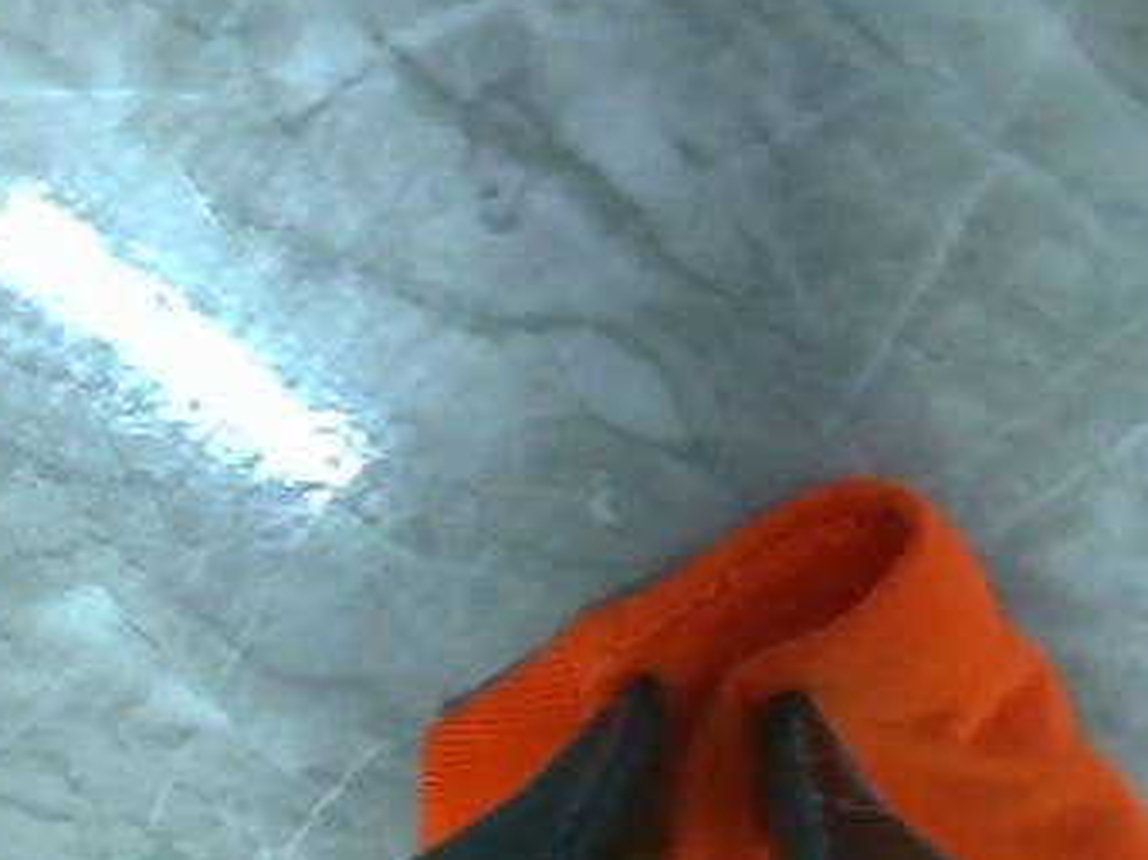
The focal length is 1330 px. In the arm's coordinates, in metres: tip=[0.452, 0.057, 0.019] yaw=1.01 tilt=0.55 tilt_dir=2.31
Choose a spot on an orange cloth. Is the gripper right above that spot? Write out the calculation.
Orange cloth: pixel (848, 597)
Where the gripper would land: (711, 721)
Offset right in the picture ≈ 0.015 m
Offset up in the picture ≈ 0.013 m
Picture right, in the arm's axes = (cos(yaw), sin(yaw)) = (cos(1.01), sin(1.01)) = (0.532, 0.847)
Picture up, in the arm's axes = (-sin(yaw), cos(yaw)) = (-0.847, 0.532)
Move = offset right × picture right + offset up × picture up = 0.015 × (0.532, 0.847) + 0.013 × (-0.847, 0.532) = (-0.003, 0.020) m
Target = tip + move = (0.452, 0.057) + (-0.003, 0.020) = (0.449, 0.077) m
Length of the move = √((-0.003)² + 0.020²) = 0.02022 m
Lined up (within 0.02 m)? 0.02022 ≥ 0.02, so no
